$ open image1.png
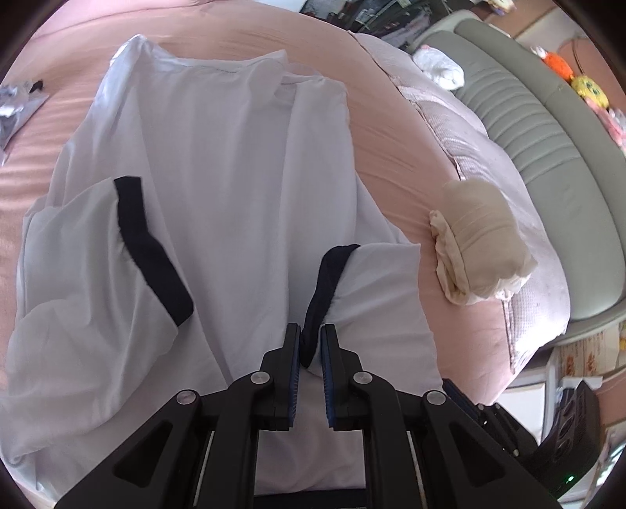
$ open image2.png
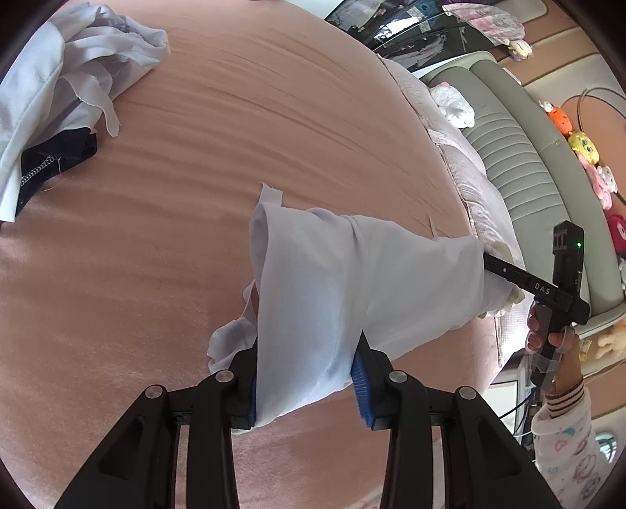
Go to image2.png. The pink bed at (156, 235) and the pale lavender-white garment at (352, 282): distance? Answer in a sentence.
Taking depth into account, the pink bed at (156, 235) and the pale lavender-white garment at (352, 282) are 11.7cm apart.
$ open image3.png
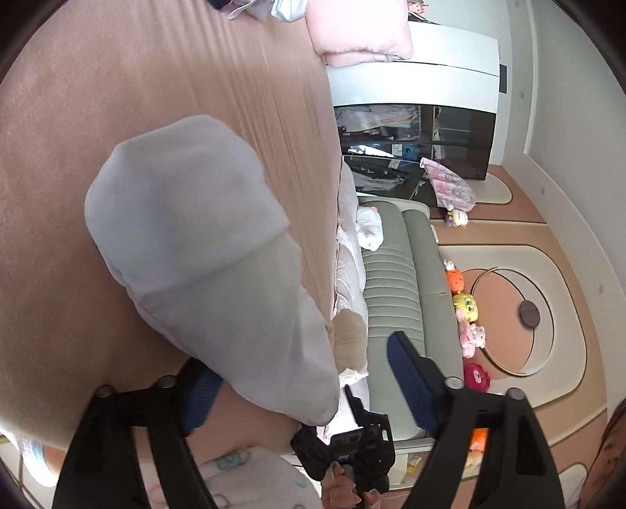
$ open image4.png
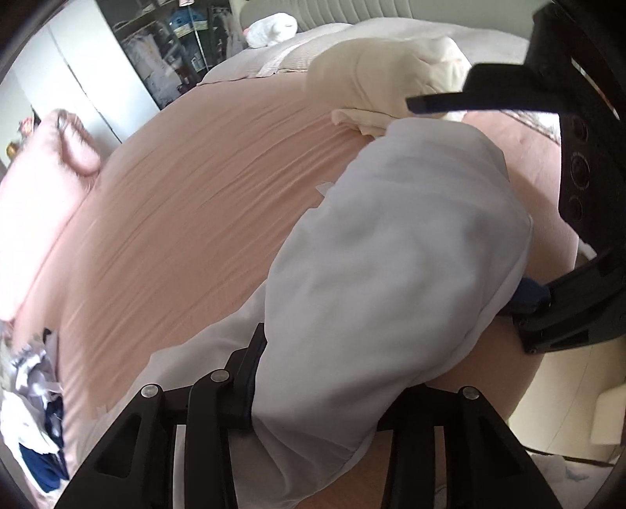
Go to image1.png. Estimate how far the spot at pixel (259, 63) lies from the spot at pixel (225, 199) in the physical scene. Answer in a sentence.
A string stretched from the spot at pixel (225, 199) to the spot at pixel (259, 63) would measure 19.7cm.
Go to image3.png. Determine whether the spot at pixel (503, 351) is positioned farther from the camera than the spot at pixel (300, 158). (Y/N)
Y
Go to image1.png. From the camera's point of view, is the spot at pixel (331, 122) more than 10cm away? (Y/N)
Y
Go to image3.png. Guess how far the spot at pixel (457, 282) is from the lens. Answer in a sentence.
The distance between the lens and the spot at pixel (457, 282) is 124.5cm.
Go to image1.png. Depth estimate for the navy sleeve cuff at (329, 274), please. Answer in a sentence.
Seen from the camera, the navy sleeve cuff at (329, 274) lies at a depth of 13.9cm.
